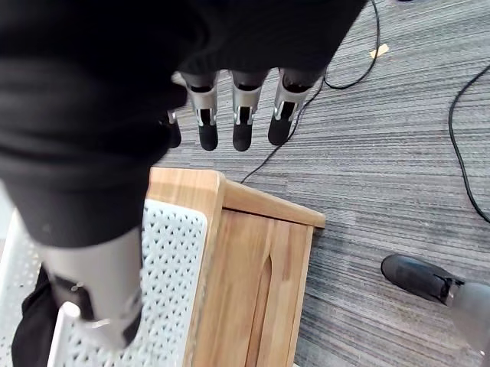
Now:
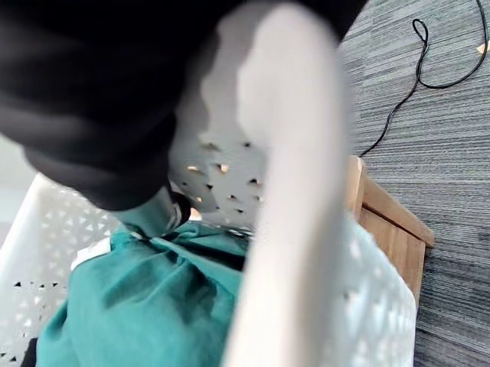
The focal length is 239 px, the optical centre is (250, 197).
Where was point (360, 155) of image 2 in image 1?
on the gripper
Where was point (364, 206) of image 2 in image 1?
on the gripper
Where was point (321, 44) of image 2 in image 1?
out of view
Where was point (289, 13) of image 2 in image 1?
out of view
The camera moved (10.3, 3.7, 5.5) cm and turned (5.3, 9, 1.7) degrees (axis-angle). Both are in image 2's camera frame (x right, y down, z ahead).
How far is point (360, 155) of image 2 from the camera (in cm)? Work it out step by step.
Same point in image 1: it moves with the camera, so can't triangulate
Depth by eye ≈ 6.3 cm
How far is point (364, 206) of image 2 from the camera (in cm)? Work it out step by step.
Same point in image 1: it moves with the camera, so can't triangulate
Depth by eye ≈ 8.3 cm
